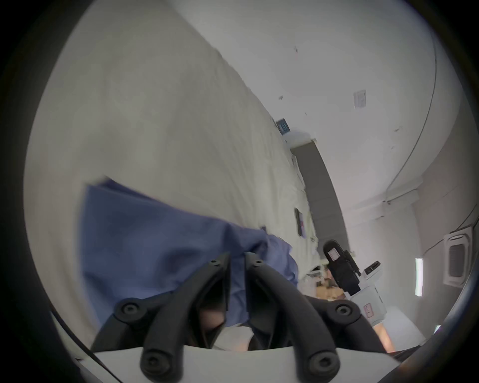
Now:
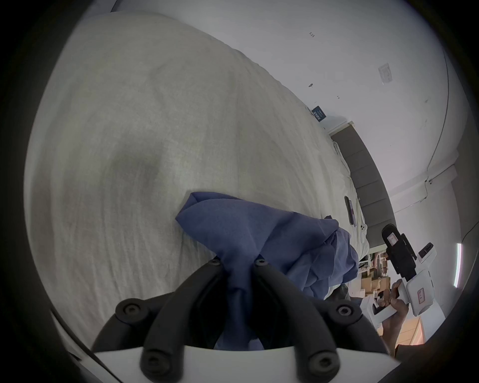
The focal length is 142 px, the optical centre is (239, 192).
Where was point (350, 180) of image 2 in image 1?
[304, 193]
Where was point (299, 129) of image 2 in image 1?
[253, 137]
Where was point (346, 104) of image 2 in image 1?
[312, 121]
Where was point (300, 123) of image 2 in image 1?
[256, 131]
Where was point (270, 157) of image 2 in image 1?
[203, 160]
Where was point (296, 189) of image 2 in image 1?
[229, 195]
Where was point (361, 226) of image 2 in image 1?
[311, 238]
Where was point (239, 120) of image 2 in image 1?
[179, 118]
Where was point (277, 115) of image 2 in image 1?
[229, 120]
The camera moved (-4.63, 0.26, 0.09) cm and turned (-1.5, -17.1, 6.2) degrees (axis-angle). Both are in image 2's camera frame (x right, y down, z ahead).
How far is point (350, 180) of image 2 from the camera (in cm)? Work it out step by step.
Same point in image 1: (304, 193)
Lens distortion: too large to triangulate
Depth: about 91.1 cm
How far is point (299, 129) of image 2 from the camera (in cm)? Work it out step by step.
Same point in image 1: (253, 137)
Lens distortion: too large to triangulate
Depth: about 43.0 cm
